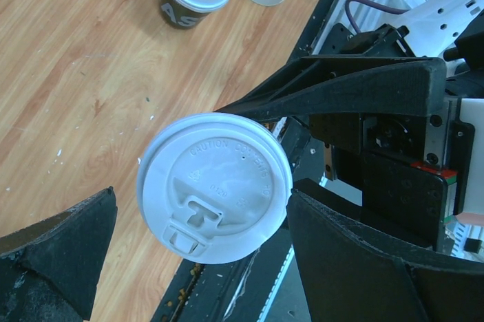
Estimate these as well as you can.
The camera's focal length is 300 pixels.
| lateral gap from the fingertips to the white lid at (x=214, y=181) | Right 0.7 centimetres. |
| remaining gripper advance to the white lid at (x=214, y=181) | 1.2 centimetres. |
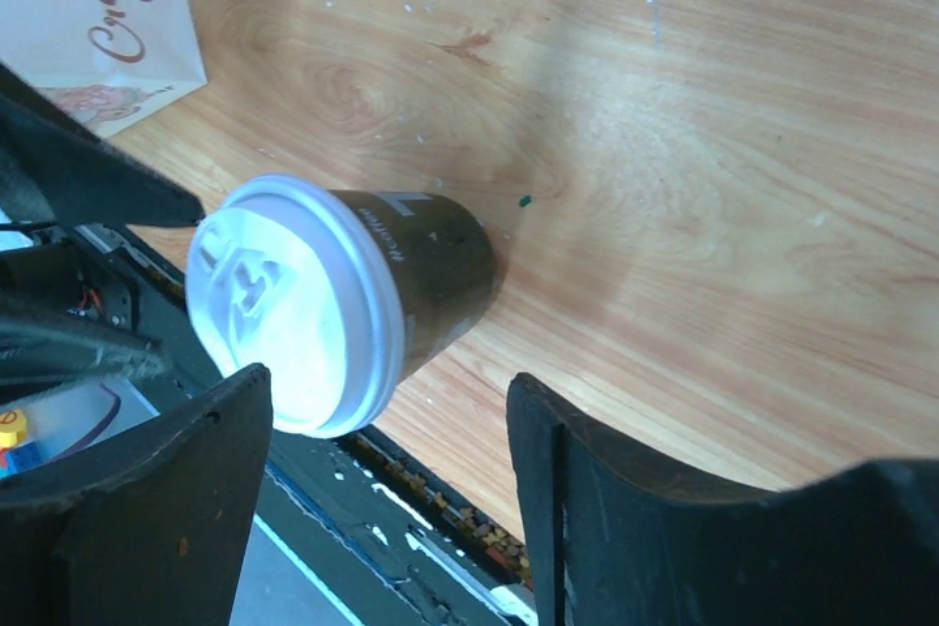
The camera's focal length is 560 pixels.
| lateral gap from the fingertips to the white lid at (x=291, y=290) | Left 3.0 centimetres. |
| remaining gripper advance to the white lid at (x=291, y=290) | 3.1 centimetres. |
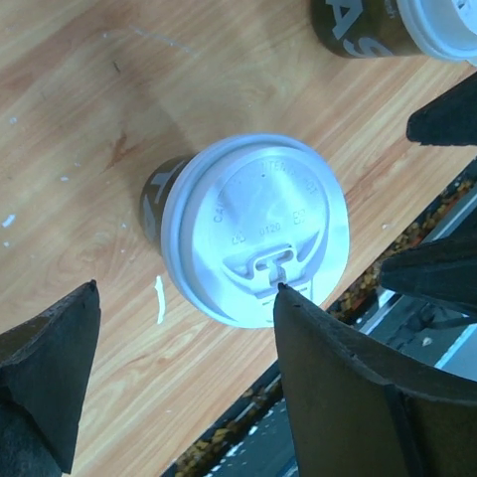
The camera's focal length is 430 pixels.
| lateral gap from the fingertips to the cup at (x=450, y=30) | Right 12.8 centimetres. |
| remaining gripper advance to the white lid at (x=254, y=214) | 4.3 centimetres. |
